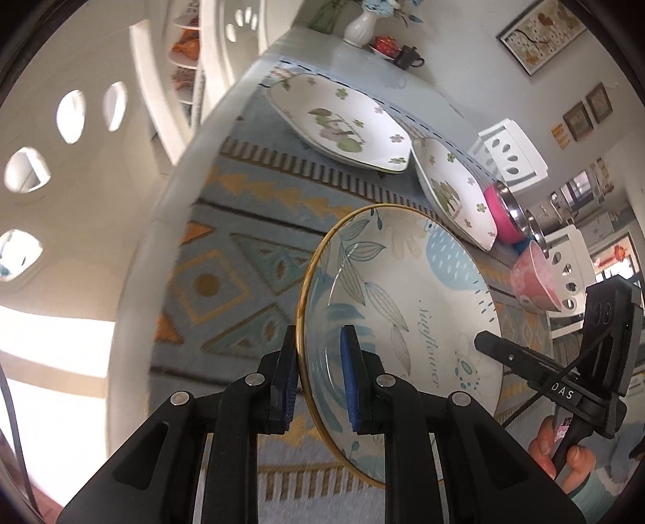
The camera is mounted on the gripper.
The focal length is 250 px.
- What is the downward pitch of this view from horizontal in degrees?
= 56
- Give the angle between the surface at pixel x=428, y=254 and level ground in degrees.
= 32
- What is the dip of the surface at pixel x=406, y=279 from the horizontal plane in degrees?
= 7
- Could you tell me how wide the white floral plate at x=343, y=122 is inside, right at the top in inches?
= 7.1
